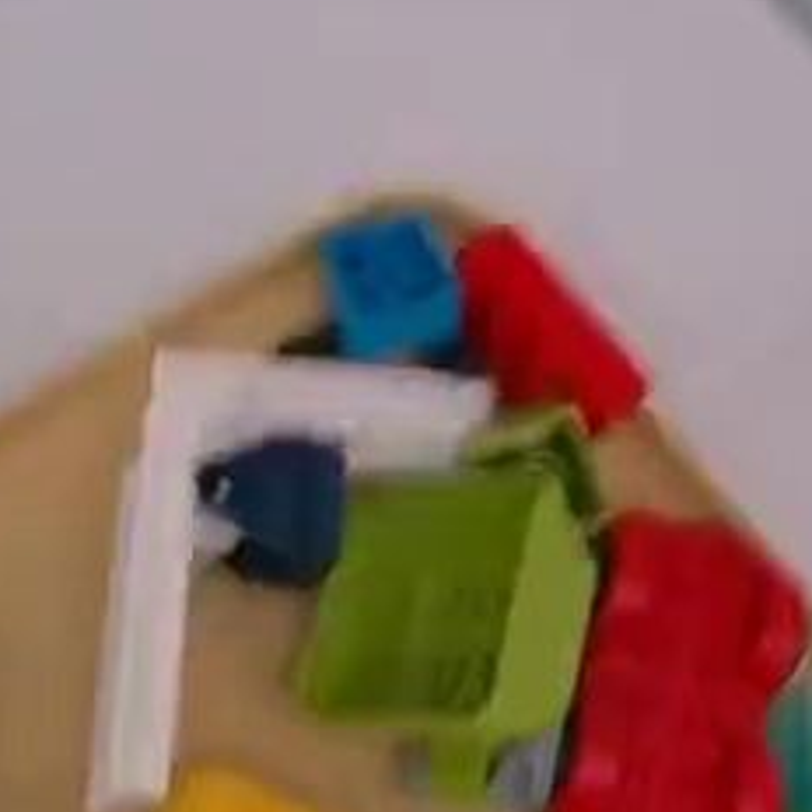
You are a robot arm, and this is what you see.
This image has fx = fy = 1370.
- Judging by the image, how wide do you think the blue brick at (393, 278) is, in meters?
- 0.036 m.
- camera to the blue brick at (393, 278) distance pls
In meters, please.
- 0.378 m.
